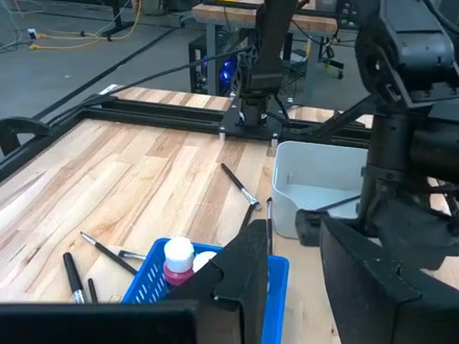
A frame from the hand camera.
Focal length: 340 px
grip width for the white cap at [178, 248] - 2.6 cm
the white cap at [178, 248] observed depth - 31.8 cm
